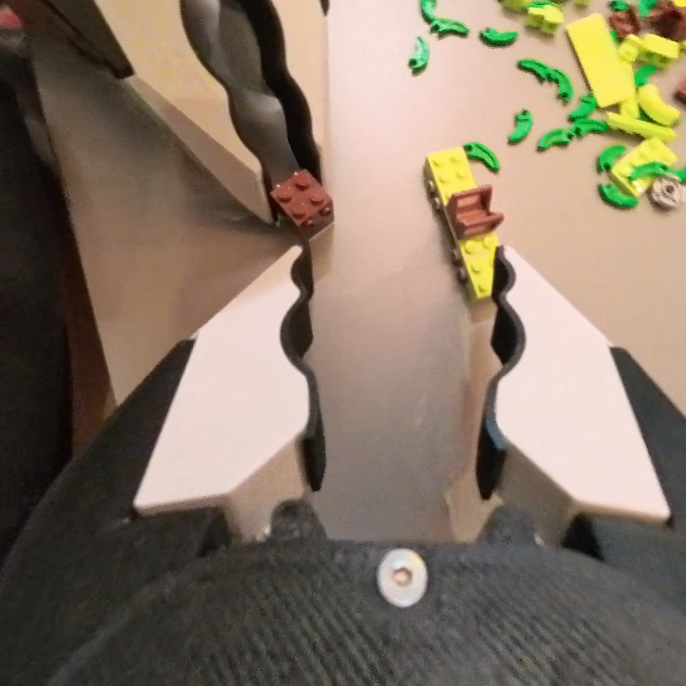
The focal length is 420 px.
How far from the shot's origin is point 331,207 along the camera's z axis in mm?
154

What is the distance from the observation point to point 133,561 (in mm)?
64

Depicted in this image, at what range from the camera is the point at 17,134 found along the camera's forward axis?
0.539 feet

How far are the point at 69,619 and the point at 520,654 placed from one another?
2.02 inches

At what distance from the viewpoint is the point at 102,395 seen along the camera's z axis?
17.8 centimetres

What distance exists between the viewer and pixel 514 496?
0.07 m

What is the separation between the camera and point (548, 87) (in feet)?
0.58

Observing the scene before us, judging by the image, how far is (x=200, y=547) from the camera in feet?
0.21

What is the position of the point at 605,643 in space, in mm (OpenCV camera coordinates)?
(28, 31, 46)

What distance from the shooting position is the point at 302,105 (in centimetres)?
14.3

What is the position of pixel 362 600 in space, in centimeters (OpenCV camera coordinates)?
(0.3, 2.8, 5.3)

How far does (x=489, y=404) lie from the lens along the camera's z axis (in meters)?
0.08

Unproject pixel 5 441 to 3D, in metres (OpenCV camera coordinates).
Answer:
(-0.096, 0.026, 0.147)
